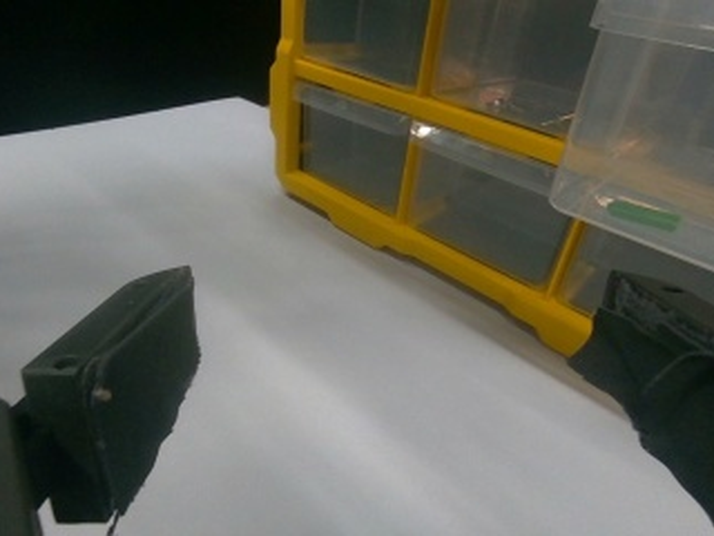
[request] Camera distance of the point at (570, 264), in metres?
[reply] ~0.291 metres.
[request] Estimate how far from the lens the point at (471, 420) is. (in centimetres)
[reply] ~25.5 centimetres.
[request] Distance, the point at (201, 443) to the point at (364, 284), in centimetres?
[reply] ~15.8 centimetres.
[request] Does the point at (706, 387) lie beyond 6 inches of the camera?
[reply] Nope.
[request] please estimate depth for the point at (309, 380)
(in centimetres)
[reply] ~26.7 centimetres.
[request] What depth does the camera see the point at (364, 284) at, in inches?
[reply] ~13.6 inches.
